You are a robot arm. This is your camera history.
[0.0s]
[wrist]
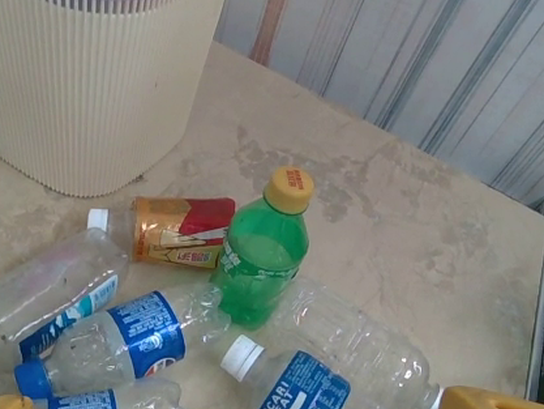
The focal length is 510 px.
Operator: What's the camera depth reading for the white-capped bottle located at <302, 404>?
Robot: 34.4 centimeters
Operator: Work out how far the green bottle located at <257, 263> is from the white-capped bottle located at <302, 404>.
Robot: 10.1 centimeters
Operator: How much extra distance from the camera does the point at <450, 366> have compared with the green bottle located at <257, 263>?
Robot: 11.1 centimeters
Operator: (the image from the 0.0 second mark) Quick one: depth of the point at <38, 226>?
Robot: 44.7 centimeters
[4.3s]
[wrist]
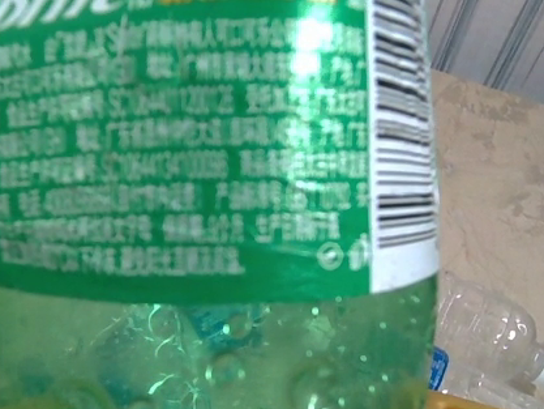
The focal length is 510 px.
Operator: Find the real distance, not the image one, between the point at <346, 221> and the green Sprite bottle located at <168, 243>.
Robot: 1.9 centimeters
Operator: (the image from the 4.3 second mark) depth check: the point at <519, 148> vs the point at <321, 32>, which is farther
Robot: the point at <519, 148>
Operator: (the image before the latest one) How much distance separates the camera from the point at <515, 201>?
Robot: 69.8 centimeters
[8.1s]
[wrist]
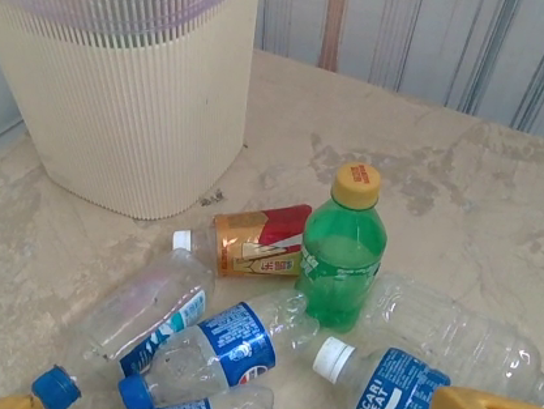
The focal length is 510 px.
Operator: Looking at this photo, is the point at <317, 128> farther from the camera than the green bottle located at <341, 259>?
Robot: yes
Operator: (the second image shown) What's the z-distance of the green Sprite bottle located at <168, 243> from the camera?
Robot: 5.2 centimeters
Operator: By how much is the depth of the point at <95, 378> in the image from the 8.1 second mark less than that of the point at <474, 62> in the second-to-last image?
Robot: 36.1 centimeters
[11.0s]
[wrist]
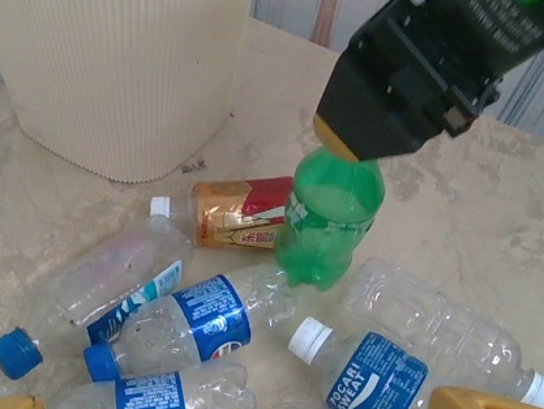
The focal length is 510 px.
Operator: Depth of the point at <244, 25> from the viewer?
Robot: 50.3 centimeters
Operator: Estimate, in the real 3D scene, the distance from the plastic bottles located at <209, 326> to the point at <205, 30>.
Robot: 23.9 centimeters
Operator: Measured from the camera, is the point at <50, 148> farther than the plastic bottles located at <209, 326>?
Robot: yes
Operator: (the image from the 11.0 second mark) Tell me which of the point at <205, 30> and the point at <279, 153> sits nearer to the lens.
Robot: the point at <205, 30>
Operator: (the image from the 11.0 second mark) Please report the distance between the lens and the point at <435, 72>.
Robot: 23.4 centimeters
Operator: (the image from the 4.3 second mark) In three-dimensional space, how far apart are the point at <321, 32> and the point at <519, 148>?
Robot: 59.6 centimeters
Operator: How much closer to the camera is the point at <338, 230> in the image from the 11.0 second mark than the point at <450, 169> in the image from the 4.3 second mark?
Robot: 20.1 centimeters
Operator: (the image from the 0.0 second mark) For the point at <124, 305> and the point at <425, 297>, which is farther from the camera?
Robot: the point at <425, 297>
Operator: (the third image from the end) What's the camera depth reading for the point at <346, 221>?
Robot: 5.6 centimeters
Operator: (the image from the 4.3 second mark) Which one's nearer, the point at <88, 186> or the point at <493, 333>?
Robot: the point at <88, 186>
